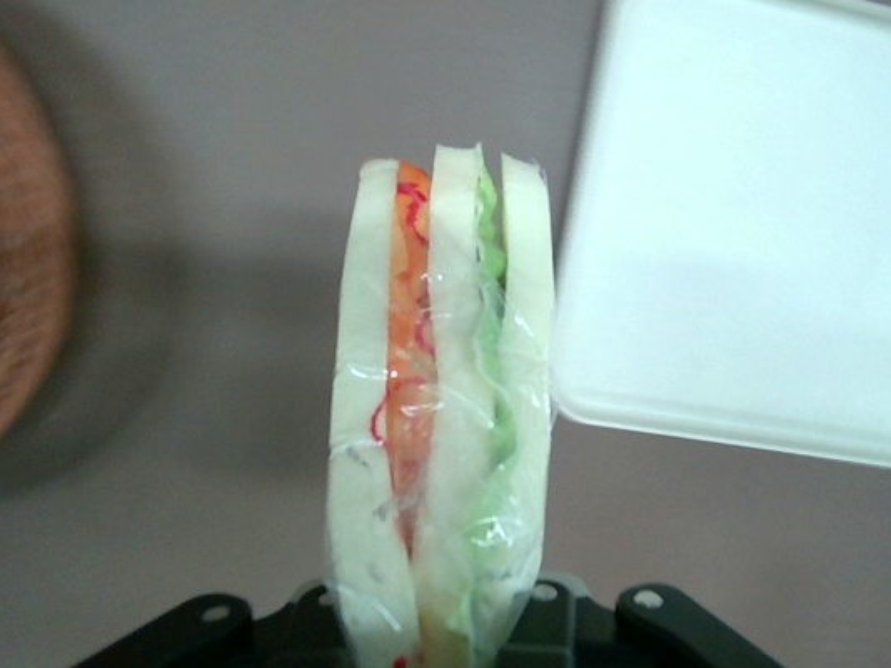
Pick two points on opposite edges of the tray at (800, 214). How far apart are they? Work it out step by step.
Real span ≈ 27.2 cm
Edge pixels: (800, 452), (867, 3)
Span in the image = √((867 − 800)² + (452 − 3)²) = 454 px
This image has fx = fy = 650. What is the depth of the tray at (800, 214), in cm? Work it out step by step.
Depth = focal length × real span / span in the image = 650 × 27.2 / 454 = 38.9 cm
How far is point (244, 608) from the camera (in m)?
0.107
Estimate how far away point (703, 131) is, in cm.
37.1
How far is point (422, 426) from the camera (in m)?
0.106
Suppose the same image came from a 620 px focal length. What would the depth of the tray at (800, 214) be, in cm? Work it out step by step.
Depth = focal length × real span / span in the image = 620 × 27.2 / 454 = 37.1 cm
